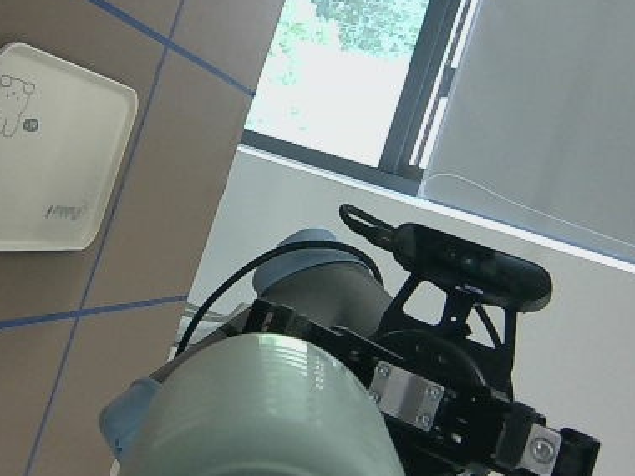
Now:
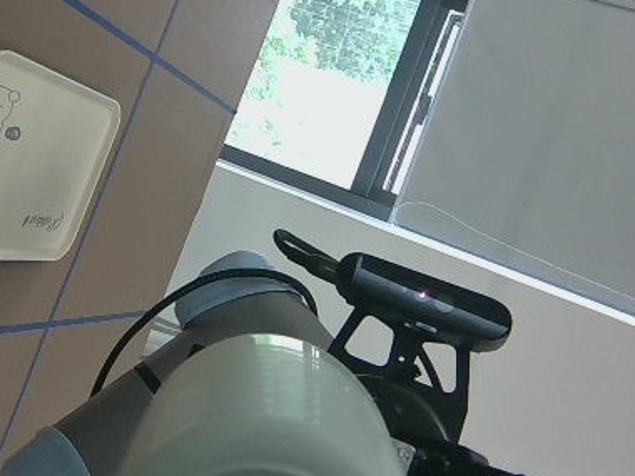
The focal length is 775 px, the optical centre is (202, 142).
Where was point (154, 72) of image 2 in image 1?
[169, 58]
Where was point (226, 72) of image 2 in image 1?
[242, 55]
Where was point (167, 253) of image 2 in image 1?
[193, 238]
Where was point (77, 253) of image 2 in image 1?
[103, 241]
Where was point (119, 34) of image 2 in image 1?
[130, 21]
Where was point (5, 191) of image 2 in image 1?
[27, 182]
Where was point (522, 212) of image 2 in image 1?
[553, 180]
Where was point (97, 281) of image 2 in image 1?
[125, 268]
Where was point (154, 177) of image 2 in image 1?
[176, 163]
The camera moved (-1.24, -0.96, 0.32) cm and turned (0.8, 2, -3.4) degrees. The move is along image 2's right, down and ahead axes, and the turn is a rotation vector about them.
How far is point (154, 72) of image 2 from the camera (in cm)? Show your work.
In image 1: (169, 58)
Lens distortion: small
Corrected for the turn = (169, 58) rotated by (-0.8, -2, 3.4) degrees = (147, 66)
Parallax in x = 147 - 154 = -7 px, too small to triangulate
Depth by eye ≈ 109.6 cm
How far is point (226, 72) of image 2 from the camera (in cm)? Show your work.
In image 1: (242, 55)
Lens distortion: small
Corrected for the turn = (242, 55) rotated by (-0.8, -2, 3.4) degrees = (220, 68)
Parallax in x = 220 - 226 = -6 px, too small to triangulate
Depth by eye ≈ 133.2 cm
